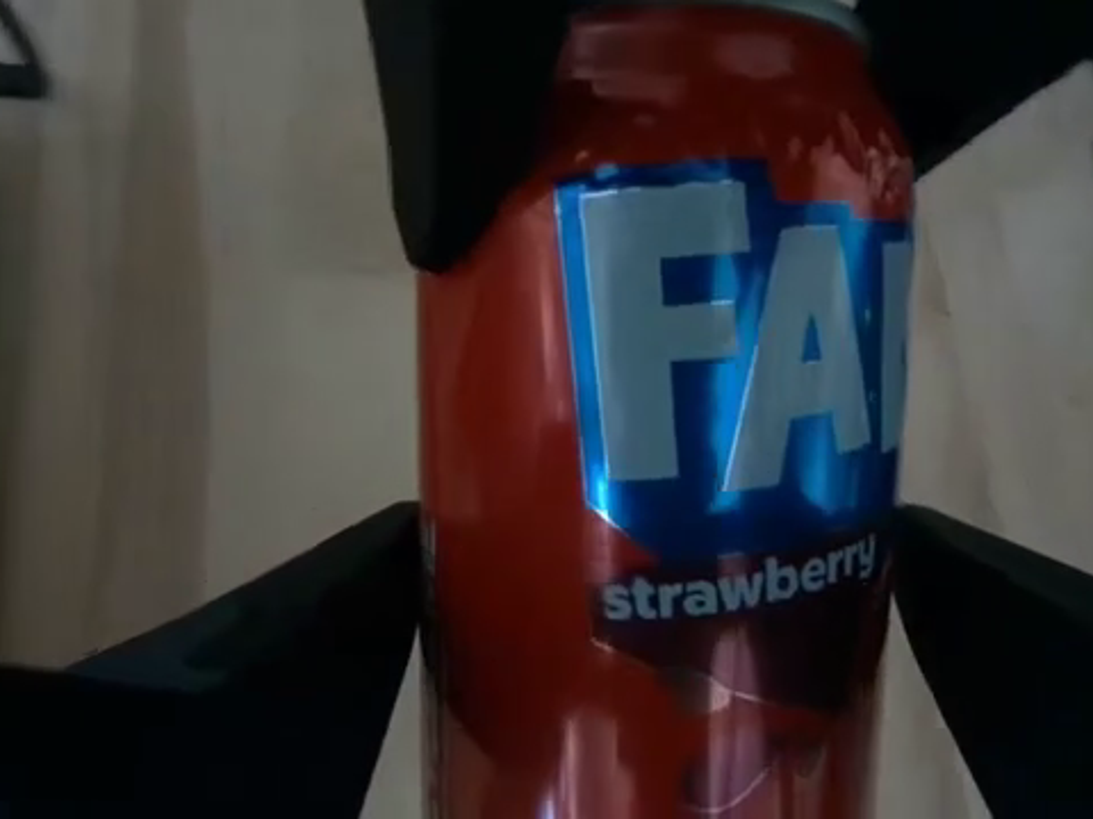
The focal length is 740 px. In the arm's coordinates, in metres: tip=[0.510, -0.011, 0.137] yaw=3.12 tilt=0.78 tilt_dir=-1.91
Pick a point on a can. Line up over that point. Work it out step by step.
Can: pixel (663, 410)
Spot straight below the gripper: (681, 545)
Error right in the picture ≈ -0.018 m
Error up in the picture ≈ 0.004 m
Picture right, in the arm's axes = (cos(yaw), sin(yaw)) = (cos(3.12), sin(3.12)) = (-1.000, 0.022)
Picture up, in the arm's axes = (-sin(yaw), cos(yaw)) = (-0.022, -1.000)
Move = error right × picture right + error up × picture up = -0.018 × (-1.000, 0.022) + 0.004 × (-0.022, -1.000) = (0.018, -0.004) m
Goal = tip + move = (0.510, -0.011) + (0.018, -0.004) = (0.528, -0.015) m
Distance to move = √(0.018² + (-0.004)²) = 0.018 m
Lined up before the move (within 0.02 m)? 0.018 < 0.02, so yes
